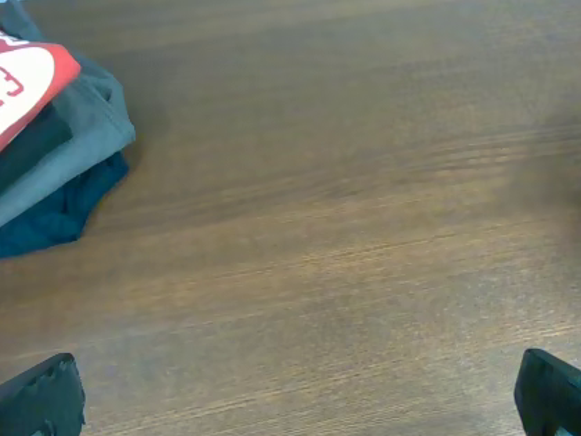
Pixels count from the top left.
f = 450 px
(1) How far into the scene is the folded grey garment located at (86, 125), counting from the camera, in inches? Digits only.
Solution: 16.7
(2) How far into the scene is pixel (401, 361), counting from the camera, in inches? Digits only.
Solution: 14.1
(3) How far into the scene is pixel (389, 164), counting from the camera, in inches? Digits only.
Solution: 18.0
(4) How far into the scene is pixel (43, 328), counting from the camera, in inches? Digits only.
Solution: 15.2
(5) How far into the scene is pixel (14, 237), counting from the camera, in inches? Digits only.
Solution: 16.5
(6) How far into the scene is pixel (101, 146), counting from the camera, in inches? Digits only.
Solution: 16.9
